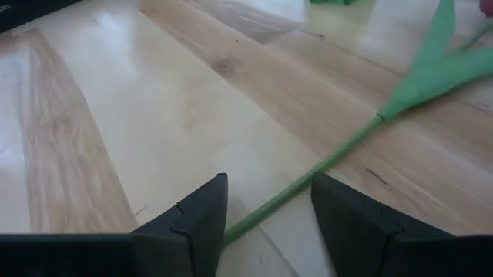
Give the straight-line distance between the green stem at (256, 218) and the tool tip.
The gap is 0.02 meters.
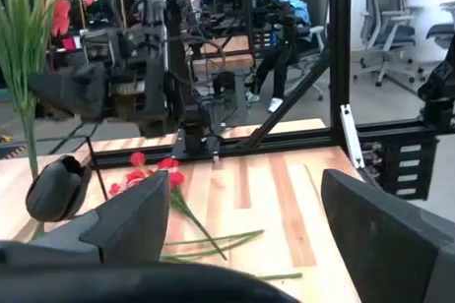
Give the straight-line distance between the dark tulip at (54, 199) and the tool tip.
The gap is 0.14 meters.
